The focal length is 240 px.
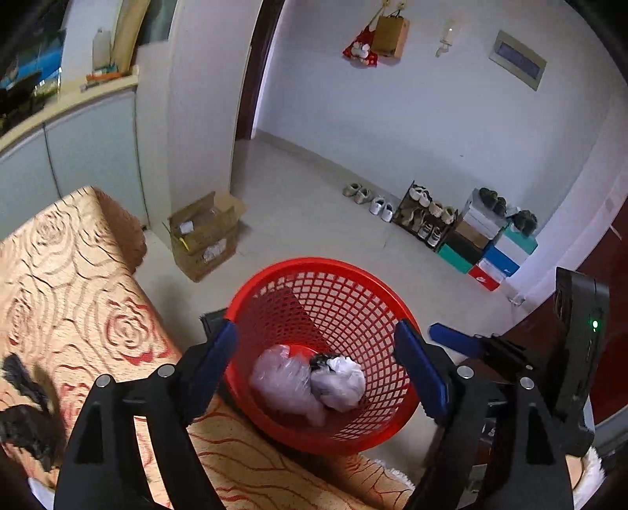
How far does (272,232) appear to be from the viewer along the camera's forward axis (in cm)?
127.2

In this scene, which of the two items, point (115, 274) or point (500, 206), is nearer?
point (115, 274)

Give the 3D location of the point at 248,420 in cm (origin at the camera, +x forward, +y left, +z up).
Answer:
(14.8, 4.9, -12.0)

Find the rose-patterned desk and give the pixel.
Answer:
(71, 275)

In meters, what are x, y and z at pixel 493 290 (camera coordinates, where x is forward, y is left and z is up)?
(1.463, -1.365, -0.224)

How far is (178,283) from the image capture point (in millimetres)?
912

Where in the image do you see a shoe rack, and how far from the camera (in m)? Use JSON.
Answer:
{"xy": [426, 218], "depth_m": 1.506}

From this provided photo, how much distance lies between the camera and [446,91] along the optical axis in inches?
44.11

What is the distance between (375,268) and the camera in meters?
1.292

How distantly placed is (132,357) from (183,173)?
0.801m

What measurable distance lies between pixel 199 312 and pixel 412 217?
1420 mm

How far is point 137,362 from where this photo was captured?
141 millimetres

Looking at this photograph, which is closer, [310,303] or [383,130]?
[310,303]

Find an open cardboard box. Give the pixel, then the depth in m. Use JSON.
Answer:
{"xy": [204, 235], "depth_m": 0.858}

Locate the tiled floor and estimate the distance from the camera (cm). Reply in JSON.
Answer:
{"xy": [314, 220], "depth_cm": 143.0}

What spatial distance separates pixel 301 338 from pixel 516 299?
1985 millimetres

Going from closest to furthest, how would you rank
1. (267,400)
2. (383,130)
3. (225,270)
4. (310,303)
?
(267,400) < (310,303) < (225,270) < (383,130)

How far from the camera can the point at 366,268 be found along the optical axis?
1.275 m

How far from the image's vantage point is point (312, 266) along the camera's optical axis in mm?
273

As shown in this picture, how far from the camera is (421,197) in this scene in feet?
4.806

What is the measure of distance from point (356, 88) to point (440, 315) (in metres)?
1.628
